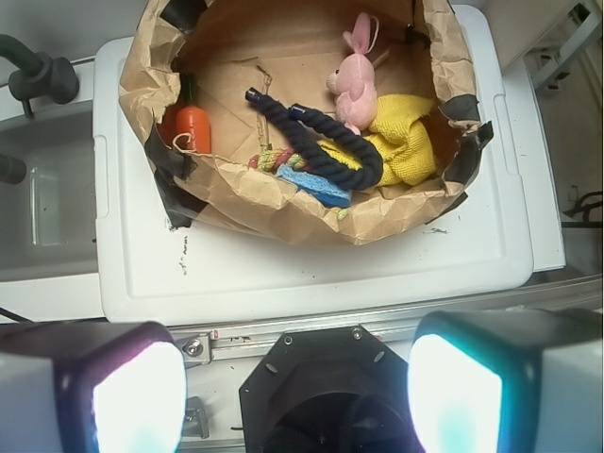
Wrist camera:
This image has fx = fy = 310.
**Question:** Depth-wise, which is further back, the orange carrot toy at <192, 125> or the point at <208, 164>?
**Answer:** The orange carrot toy at <192, 125>

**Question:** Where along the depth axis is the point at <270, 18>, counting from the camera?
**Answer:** About 12 inches

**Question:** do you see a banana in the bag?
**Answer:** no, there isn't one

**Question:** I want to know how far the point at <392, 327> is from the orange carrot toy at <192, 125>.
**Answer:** About 11 inches

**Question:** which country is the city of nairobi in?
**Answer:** kenya

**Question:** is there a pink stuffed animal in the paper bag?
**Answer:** yes, there is

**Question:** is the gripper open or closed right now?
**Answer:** it's open

